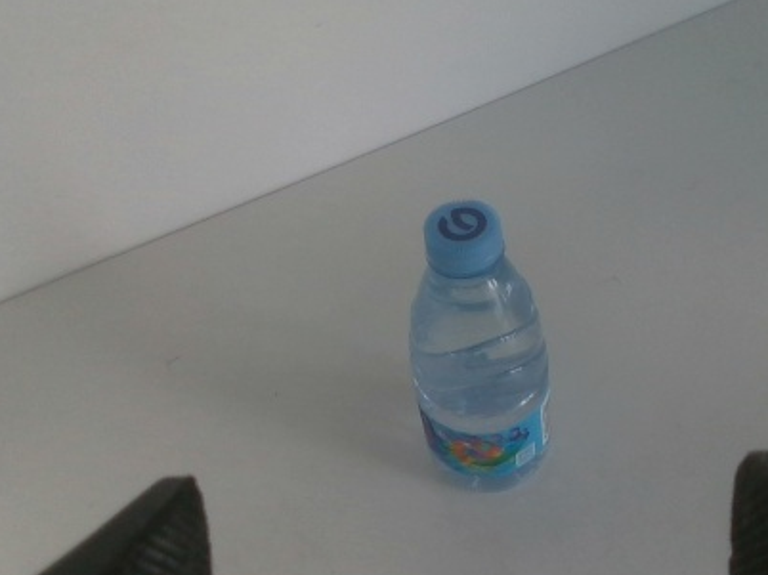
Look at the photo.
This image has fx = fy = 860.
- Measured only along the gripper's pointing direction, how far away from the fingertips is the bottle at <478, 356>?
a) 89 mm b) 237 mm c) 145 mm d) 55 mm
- b
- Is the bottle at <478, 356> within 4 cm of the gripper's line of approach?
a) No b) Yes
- a
